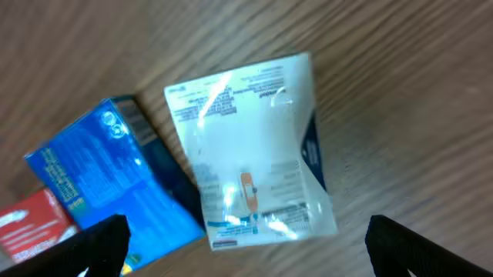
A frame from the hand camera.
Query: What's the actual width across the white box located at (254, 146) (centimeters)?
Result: 7.4 centimeters
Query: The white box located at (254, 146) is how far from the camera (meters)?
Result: 0.141 meters
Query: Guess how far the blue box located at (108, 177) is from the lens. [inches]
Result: 6.6 inches
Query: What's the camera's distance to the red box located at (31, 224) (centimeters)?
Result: 18.9 centimeters
